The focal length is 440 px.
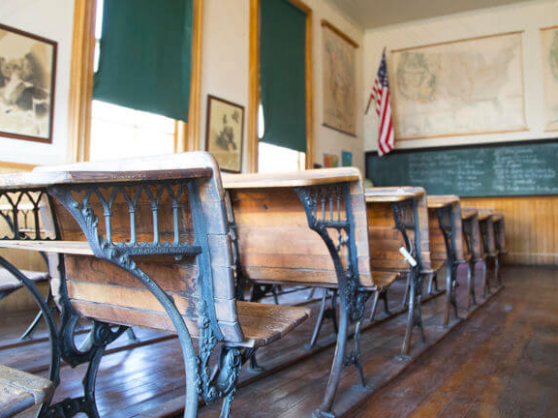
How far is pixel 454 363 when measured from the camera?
2086 mm

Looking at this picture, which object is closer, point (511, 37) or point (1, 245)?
point (1, 245)

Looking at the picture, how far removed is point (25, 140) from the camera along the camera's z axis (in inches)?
127

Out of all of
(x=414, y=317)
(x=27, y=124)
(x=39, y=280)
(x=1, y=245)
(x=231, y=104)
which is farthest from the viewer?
(x=231, y=104)

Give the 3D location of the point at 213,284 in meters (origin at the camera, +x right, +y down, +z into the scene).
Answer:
(-0.14, 0.16, 0.92)

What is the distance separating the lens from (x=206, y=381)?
928 mm

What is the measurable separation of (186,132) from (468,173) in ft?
16.6

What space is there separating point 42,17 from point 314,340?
10.1ft

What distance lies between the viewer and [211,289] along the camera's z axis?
92 cm

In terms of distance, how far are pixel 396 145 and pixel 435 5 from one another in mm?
2418

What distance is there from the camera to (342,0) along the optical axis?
23.9ft

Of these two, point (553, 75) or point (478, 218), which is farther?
point (553, 75)

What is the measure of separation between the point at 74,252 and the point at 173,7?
430 centimetres

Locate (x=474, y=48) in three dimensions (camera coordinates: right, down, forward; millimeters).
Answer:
(3343, -2746, 7575)

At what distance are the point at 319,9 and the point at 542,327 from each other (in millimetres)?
5754

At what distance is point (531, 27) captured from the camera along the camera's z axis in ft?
23.7

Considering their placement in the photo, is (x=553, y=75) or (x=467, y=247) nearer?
(x=467, y=247)

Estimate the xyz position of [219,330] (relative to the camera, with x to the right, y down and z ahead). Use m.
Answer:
(-0.12, 0.25, 0.93)

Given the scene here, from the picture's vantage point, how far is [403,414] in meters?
1.48

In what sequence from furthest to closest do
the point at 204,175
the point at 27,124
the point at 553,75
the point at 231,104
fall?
the point at 553,75 → the point at 231,104 → the point at 27,124 → the point at 204,175

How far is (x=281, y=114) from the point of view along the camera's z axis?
600 centimetres

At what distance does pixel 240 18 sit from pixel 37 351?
452cm

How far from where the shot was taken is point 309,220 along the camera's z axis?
125 centimetres
